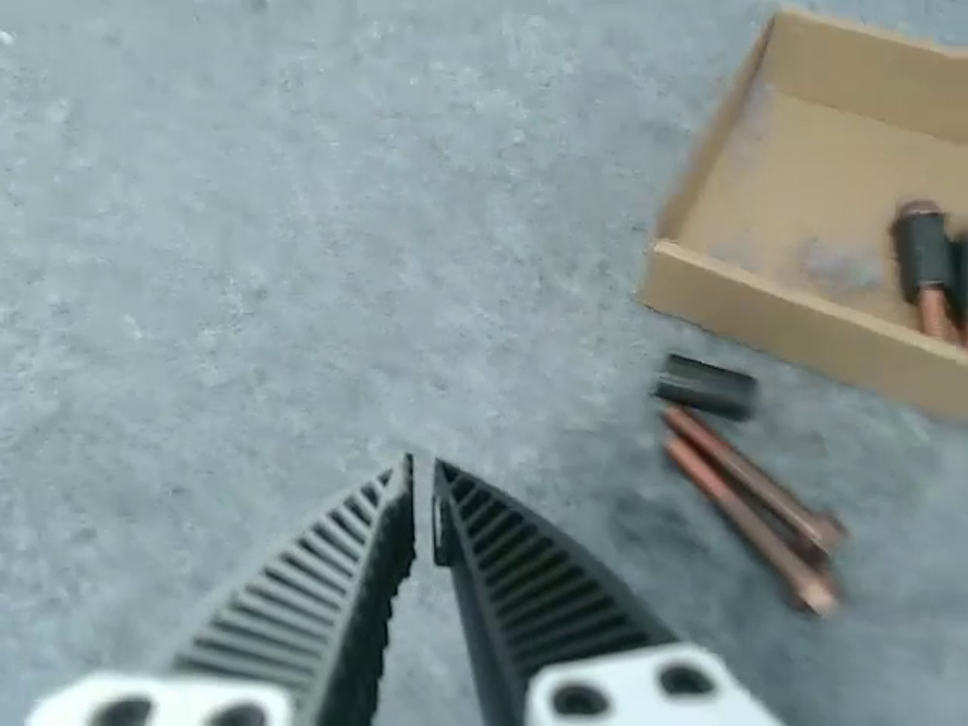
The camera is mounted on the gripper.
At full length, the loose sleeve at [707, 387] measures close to 3cm.
